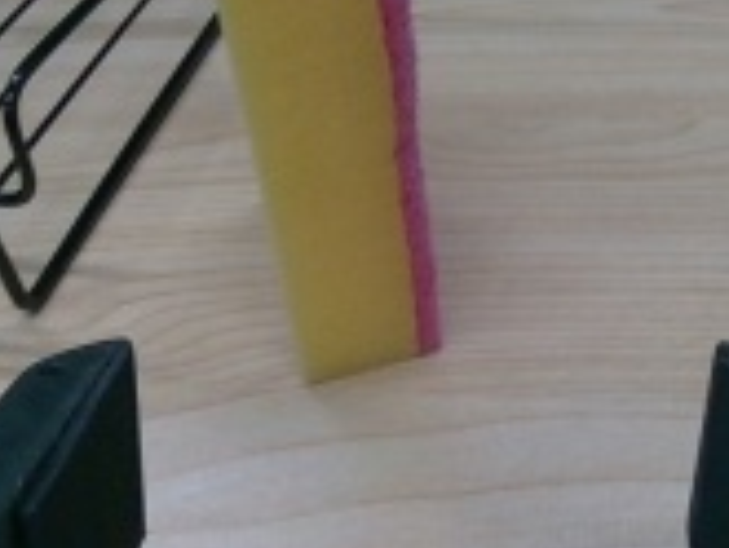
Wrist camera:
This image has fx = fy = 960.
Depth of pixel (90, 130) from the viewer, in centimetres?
Pixel (90, 130) sits about 28.9 centimetres away.

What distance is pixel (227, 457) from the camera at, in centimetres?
Its depth is about 18.9 centimetres.

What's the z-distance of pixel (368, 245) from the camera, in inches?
It's roughly 7.1 inches from the lens.

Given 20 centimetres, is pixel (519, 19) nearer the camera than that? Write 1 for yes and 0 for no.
0

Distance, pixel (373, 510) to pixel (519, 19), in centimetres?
Estimated: 18.2 centimetres.

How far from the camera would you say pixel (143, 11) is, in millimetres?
I'd estimate 345 millimetres.

